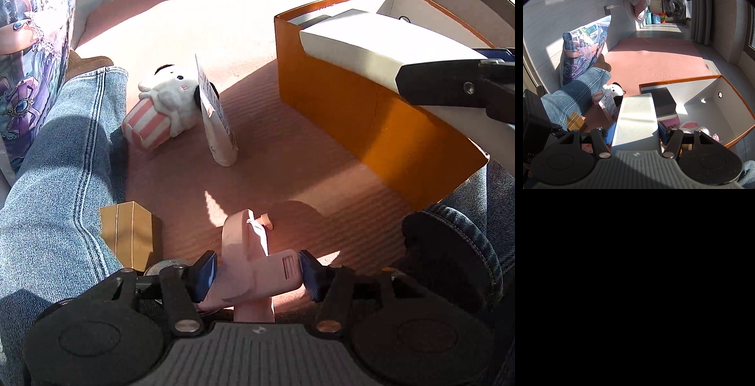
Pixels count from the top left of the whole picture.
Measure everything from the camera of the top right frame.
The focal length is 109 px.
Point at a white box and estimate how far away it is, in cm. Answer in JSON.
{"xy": [637, 116], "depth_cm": 13.2}
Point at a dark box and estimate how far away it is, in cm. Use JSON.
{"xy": [660, 101], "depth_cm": 25.7}
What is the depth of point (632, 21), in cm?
126.8
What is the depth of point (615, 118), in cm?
33.8
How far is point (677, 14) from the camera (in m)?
2.058
